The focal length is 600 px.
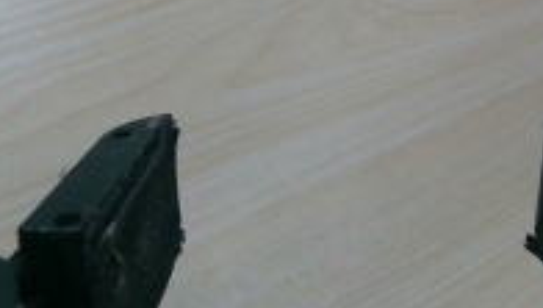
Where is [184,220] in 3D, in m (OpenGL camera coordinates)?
(-0.028, -0.021, -0.199)

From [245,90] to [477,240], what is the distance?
10.2cm

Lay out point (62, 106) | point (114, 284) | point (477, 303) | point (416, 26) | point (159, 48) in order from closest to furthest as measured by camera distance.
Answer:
point (114, 284)
point (477, 303)
point (62, 106)
point (159, 48)
point (416, 26)

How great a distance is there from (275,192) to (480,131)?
90 millimetres

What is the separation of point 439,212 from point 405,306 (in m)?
0.039

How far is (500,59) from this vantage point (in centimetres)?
26.2

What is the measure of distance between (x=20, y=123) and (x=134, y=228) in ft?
0.489

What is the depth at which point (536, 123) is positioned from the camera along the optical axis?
24.4cm

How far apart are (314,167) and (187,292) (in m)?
0.063

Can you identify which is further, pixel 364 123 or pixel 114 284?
pixel 364 123

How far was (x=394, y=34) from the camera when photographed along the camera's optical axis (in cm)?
26.2

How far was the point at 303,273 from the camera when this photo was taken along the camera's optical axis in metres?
0.194

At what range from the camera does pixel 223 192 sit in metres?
0.206

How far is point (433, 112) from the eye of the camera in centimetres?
23.9

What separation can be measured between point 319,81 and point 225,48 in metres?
0.040

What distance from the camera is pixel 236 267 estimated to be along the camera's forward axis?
0.192m

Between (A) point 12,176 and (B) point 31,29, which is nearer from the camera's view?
(A) point 12,176

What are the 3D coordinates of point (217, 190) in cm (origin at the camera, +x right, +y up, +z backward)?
(-1.8, -1.2, -20.6)

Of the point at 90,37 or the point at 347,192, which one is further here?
the point at 90,37

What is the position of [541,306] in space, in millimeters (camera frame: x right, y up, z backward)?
(90, -51, -198)

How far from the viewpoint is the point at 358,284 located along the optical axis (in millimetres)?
194

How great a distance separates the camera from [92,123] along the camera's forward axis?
215 millimetres

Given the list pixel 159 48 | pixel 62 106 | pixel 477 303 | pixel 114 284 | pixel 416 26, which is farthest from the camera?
pixel 416 26
